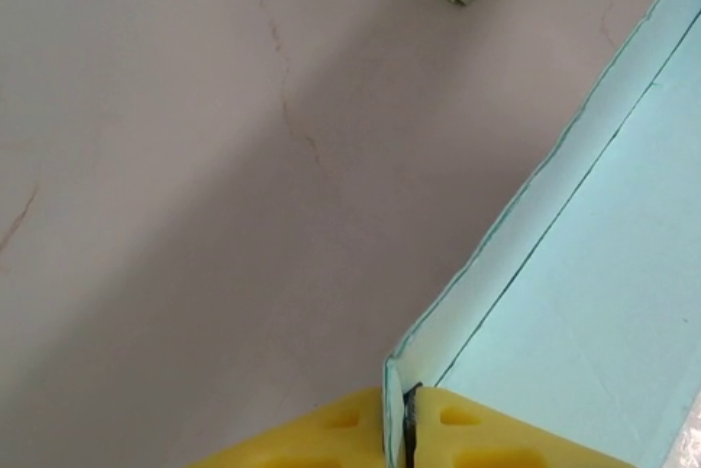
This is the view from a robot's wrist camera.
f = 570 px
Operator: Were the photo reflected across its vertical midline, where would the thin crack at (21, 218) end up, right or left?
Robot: Right.
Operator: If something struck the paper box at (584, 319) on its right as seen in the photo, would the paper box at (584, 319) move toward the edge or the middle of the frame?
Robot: The middle.
